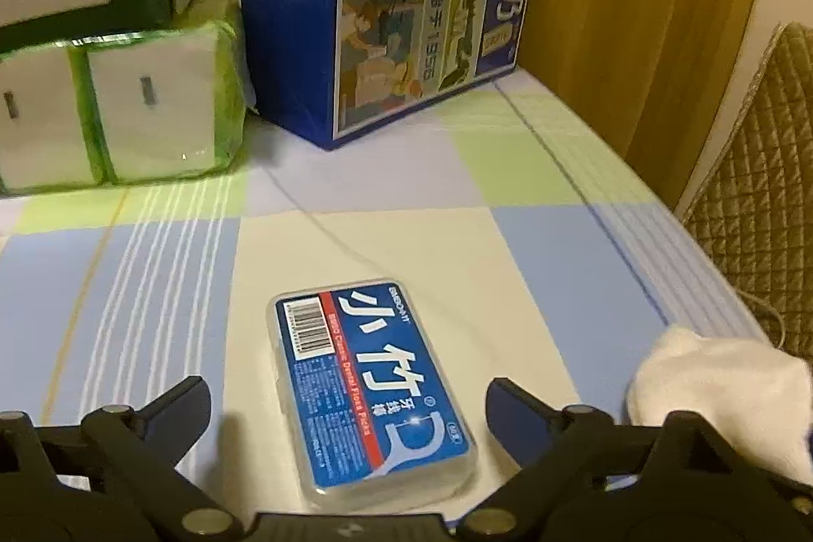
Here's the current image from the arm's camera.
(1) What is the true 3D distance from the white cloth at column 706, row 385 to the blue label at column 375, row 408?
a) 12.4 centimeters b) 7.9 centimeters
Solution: a) 12.4 centimeters
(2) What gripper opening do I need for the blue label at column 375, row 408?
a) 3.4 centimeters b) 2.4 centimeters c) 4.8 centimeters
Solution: c) 4.8 centimeters
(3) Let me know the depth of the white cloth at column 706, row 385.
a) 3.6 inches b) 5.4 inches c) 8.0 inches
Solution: b) 5.4 inches
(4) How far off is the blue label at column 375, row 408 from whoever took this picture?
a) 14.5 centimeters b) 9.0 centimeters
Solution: a) 14.5 centimeters
